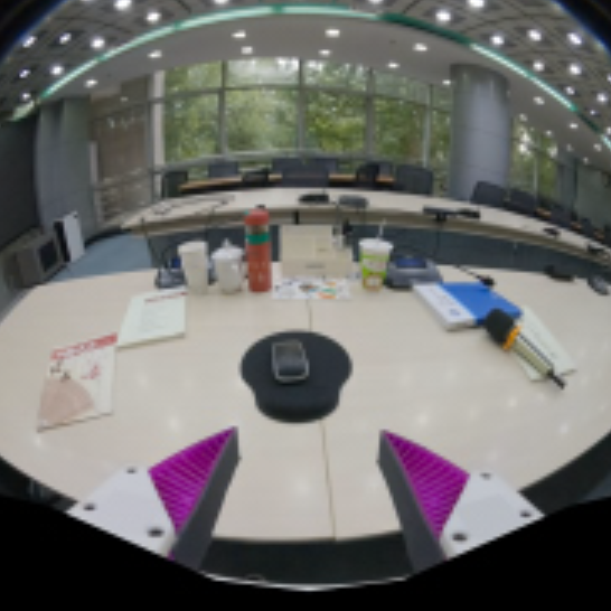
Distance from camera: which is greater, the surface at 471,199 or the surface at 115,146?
The surface at 115,146.
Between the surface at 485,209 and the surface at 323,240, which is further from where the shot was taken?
The surface at 485,209.
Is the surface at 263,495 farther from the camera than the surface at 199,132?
Nope.
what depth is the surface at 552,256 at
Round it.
2.6 m.
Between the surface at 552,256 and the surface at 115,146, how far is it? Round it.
7.2 m.
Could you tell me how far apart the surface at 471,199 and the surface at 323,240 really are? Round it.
3.4 m.
